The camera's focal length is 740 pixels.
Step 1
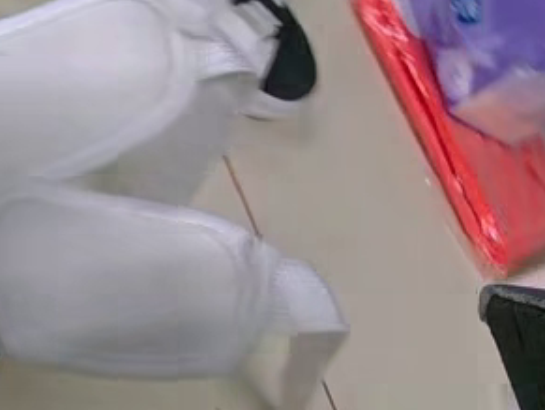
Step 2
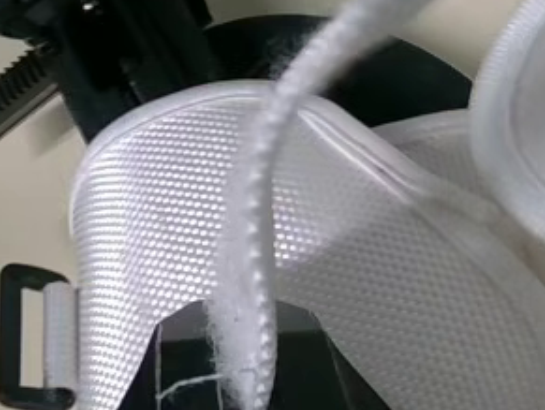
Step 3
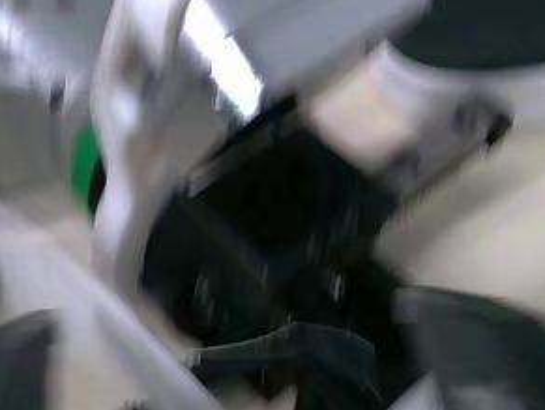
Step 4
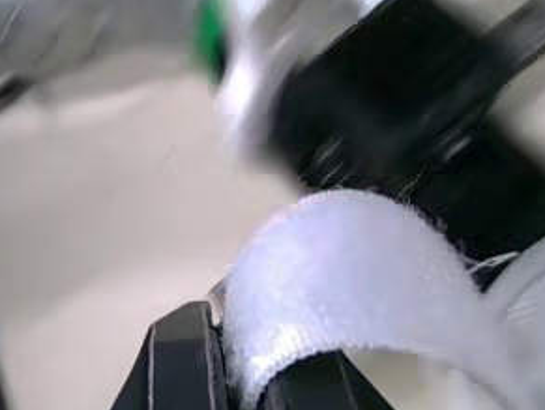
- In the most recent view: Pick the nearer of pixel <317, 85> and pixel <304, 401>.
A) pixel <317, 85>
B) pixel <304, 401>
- B
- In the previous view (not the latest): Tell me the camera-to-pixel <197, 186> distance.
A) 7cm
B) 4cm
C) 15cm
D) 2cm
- C
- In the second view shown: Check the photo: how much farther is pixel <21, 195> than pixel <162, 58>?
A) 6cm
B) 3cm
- A
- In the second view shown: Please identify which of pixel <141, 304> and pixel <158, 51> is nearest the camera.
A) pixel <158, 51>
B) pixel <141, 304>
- B
